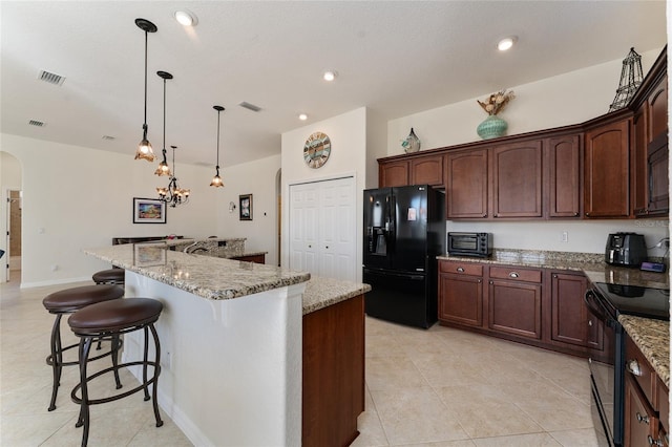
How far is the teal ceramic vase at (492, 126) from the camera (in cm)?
322.5
